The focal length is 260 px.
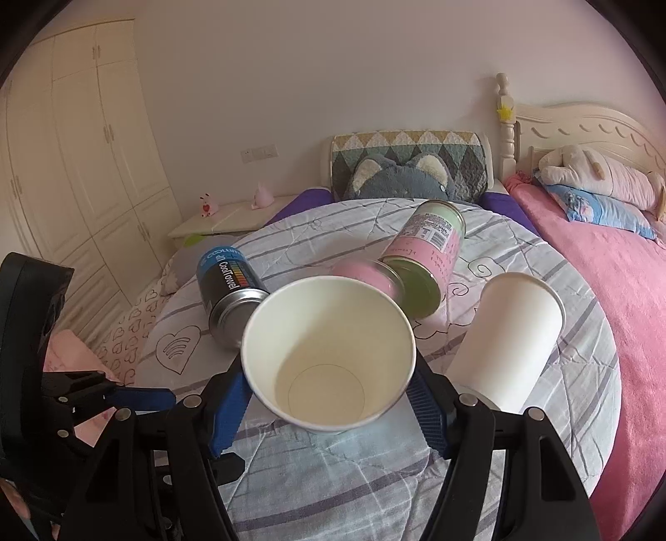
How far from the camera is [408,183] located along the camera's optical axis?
2.763ft

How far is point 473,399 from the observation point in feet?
0.238

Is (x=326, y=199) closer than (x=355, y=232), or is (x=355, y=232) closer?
(x=355, y=232)

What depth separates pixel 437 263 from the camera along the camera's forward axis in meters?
0.194

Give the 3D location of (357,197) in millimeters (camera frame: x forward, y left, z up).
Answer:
(949, -115, 340)

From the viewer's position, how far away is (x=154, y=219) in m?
1.618

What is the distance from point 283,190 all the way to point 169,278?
2.687 feet

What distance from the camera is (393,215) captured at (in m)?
0.398

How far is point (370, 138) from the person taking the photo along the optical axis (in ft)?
3.253

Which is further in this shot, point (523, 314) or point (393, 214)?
point (393, 214)

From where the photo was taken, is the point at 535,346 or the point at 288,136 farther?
the point at 288,136

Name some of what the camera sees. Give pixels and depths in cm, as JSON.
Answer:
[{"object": "white paper cup", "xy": [328, 354], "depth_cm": 14.1}]

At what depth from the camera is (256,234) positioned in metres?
0.438

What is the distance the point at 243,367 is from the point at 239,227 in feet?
4.105

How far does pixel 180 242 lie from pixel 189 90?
1.063m

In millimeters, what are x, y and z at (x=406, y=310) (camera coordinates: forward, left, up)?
(219, -70, -22)

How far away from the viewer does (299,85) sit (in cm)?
101.4

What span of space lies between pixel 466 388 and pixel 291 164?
1.436 meters
